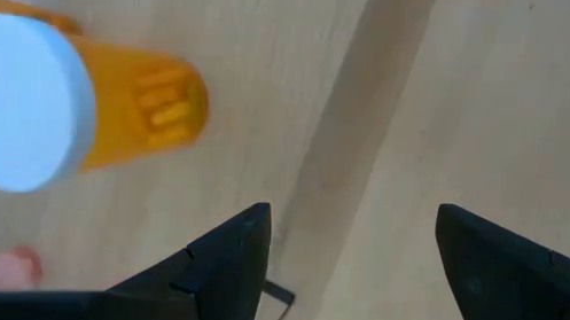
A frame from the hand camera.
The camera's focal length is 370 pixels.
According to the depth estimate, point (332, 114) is 28.9 centimetres from the camera.
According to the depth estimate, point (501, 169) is 25.0 centimetres from the camera.
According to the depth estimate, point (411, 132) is 27.0 centimetres from the camera.
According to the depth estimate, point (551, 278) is 6.0 centimetres from the camera.
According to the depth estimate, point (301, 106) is 14.6 centimetres from the camera.
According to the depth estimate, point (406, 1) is 25.8 centimetres from the camera.
